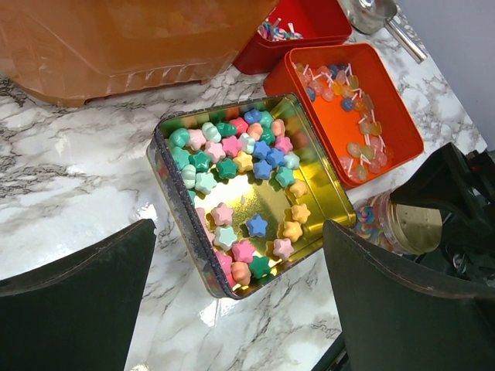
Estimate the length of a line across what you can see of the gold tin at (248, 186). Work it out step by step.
Actual size: about 17.9 cm
Endpoints: (176, 221), (324, 151)
Apparent size = sqrt((324 - 176)^2 + (221 - 151)^2) = 164 px
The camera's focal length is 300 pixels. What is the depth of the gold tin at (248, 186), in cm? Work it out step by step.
Distance from the camera = focal length * actual size / apparent size = 300 * 17.9 / 164 = 32.7 cm
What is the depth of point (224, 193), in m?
0.322
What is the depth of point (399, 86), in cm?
56.3
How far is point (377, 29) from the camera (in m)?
0.559
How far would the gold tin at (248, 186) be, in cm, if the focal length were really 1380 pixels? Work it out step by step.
Distance from the camera = focal length * actual size / apparent size = 1380 * 17.9 / 164 = 150.6 cm
